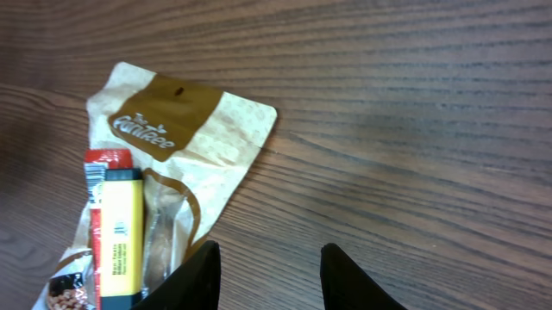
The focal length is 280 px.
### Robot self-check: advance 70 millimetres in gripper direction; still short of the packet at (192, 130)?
yes

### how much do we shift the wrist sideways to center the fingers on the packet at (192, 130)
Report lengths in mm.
left: 54 millimetres

